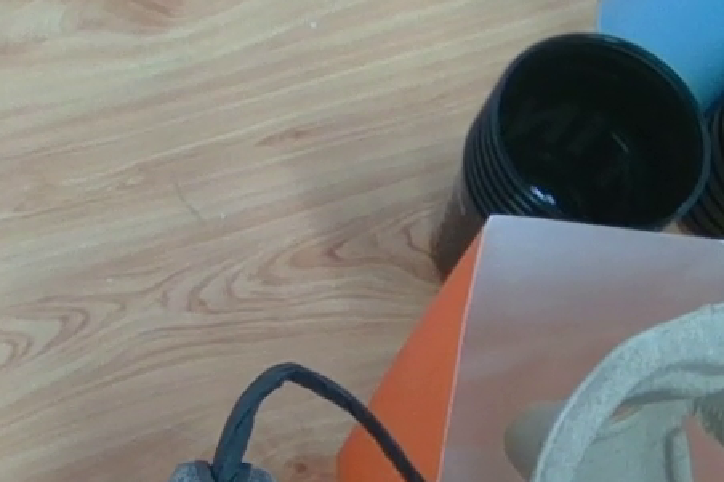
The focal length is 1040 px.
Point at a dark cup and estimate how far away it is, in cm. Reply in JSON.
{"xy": [588, 132], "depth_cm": 46.2}
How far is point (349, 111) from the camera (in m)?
0.544
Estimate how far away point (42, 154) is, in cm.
52.0
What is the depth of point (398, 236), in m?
0.526
